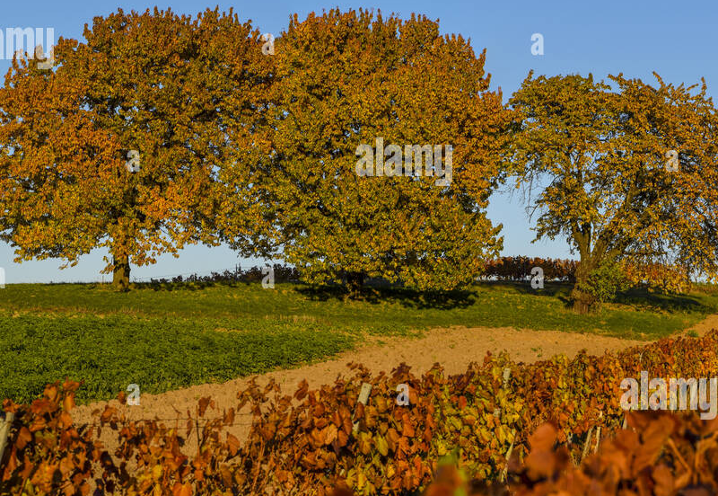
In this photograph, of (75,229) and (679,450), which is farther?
(75,229)

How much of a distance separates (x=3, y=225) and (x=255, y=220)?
11998 millimetres

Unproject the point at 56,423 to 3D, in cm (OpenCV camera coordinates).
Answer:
(-252, 145, 653)

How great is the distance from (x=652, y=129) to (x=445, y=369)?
776 inches

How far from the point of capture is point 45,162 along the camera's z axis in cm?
3538

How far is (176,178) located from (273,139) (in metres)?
5.71

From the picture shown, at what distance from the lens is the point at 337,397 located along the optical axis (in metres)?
7.94

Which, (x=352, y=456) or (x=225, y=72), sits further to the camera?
(x=225, y=72)

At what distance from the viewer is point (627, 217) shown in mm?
33583

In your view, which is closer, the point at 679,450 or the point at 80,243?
the point at 679,450

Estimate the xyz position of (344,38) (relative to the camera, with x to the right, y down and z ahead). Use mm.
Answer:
(-792, -11261, 39938)

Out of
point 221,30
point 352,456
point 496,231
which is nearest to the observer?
point 352,456

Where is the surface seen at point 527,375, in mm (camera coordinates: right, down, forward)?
(2459, 1847, 10967)

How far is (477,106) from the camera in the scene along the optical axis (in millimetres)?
35453

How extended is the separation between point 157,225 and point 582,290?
68.4 ft

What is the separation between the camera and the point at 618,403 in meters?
13.0

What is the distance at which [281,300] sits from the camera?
35.1m

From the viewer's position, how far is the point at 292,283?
43.8m

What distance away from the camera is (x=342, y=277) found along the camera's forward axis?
1648 inches

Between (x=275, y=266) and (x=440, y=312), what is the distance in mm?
18099

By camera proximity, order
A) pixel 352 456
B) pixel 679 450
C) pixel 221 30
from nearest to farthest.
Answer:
1. pixel 679 450
2. pixel 352 456
3. pixel 221 30

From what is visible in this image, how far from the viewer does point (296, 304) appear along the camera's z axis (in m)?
34.0

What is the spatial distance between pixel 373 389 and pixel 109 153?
3046 cm
